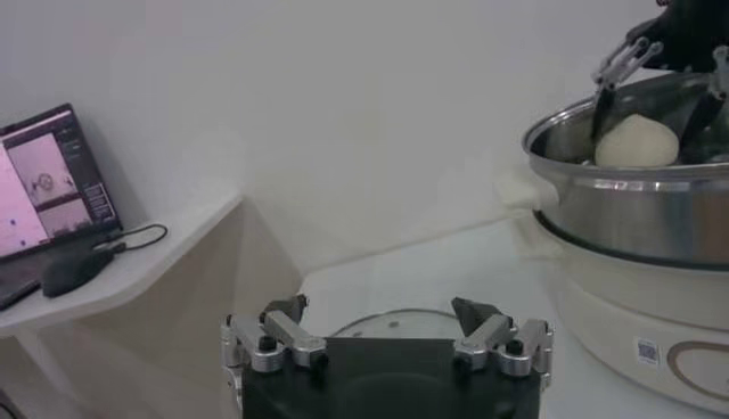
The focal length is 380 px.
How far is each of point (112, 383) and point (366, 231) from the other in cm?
78.7

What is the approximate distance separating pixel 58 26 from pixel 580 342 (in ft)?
3.11

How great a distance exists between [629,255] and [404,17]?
1.648 ft

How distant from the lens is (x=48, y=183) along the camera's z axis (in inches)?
28.00

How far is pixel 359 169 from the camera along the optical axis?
2.312ft

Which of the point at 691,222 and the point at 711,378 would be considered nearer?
the point at 691,222

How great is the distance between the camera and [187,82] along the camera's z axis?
675 millimetres

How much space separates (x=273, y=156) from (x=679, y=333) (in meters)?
0.63

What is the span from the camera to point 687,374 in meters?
0.30

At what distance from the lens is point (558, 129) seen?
0.43 m

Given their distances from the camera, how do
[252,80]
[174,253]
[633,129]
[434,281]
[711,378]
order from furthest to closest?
1. [252,80]
2. [434,281]
3. [174,253]
4. [633,129]
5. [711,378]

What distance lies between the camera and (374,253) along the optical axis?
756 mm

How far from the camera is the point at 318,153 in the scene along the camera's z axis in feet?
2.30

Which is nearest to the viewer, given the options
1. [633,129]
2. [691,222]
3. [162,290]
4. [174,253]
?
[691,222]

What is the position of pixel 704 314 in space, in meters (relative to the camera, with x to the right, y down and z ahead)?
(0.240, 0.073, 0.263)

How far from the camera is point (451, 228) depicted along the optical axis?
0.73 meters

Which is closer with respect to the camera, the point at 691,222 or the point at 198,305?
the point at 691,222

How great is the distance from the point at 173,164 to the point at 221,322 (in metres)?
0.37

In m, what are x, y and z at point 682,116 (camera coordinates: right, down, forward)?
(0.346, -0.103, 0.405)

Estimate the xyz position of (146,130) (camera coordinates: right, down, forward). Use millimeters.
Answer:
(-420, -154, 711)

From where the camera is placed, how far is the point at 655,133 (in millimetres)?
381

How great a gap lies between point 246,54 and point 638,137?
1.944 ft
